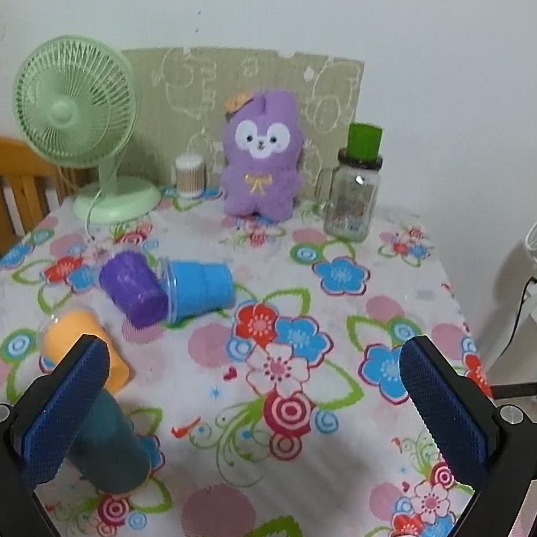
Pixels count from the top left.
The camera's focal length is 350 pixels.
Operator: If you widened the canvas to add room next to the green fan at pixel (77, 91) on the side away from the teal cup at pixel (198, 289), which edge would you extend, right or left? Format: JSON
Robot: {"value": "left"}
Operator: If a label said the purple plush toy at pixel (264, 140) is shorter than the teal cup at pixel (198, 289), would the label be inaccurate? Format: JSON
Robot: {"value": "yes"}
Operator: Stretching a string straight from the camera to each, which of the teal cup at pixel (198, 289) or the purple plush toy at pixel (264, 140) needs less string? Format: JSON
Robot: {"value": "the teal cup"}
Operator: Which of the teal cup at pixel (198, 289) or the purple plush toy at pixel (264, 140) would be the wrong answer to 'which is smaller in real life?'
Format: JSON
Robot: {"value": "the purple plush toy"}
Operator: Which side of the green fan at pixel (77, 91) needs a block so the teal cup at pixel (198, 289) can't slide sideways into it, right or left, from the camera's view? Format: JSON
Robot: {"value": "right"}
Operator: Suppose a leash fixed at the camera lets a toy go as far as the purple plush toy at pixel (264, 140) at most. Could the toy get to the teal cup at pixel (198, 289)? Format: JSON
Robot: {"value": "yes"}
